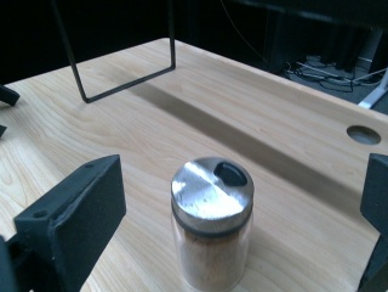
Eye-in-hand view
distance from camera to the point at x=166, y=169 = 32 centimeters
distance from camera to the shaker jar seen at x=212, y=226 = 15 centimeters
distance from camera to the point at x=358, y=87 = 191 centimeters
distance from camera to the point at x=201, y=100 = 45 centimeters
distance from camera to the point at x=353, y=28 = 198 centimeters
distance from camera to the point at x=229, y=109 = 42 centimeters
